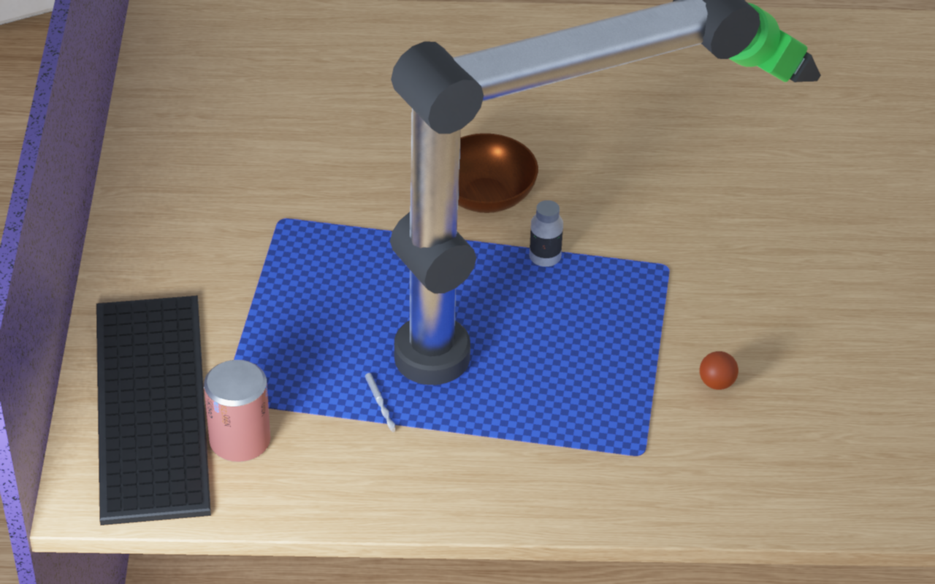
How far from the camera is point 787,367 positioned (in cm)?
282.0

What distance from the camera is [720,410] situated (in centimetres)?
276.7

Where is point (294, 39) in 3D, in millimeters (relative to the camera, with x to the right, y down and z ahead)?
(-253, -370, 3264)

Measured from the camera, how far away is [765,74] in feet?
10.580

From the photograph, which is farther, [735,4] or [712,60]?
[712,60]

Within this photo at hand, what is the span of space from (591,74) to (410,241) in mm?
664

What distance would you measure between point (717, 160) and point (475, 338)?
48.5 cm

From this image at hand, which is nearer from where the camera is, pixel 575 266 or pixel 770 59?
pixel 770 59

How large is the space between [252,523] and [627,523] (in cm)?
44.3

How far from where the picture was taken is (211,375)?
8.678 ft

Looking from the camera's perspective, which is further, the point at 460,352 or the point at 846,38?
the point at 846,38

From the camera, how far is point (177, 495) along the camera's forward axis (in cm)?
263.6

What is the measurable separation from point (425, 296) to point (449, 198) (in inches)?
6.29

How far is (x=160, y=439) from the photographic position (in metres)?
2.696

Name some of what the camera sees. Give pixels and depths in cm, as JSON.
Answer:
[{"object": "keyboard", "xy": [151, 412], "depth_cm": 273.1}, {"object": "bottle", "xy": [546, 234], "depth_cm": 289.5}]

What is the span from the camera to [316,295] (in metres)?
2.893

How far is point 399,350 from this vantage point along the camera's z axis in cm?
277.9

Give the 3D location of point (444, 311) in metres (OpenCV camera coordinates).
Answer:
(-0.028, 0.024, 2.721)
